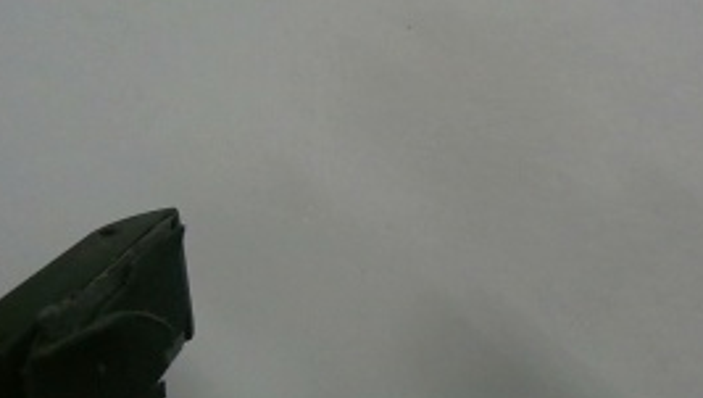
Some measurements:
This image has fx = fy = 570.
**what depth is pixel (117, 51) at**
18.7cm

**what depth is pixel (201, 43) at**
18.6cm

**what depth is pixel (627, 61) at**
17.2cm

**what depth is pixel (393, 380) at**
14.0cm

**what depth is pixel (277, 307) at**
14.9cm

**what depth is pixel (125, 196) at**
16.6cm

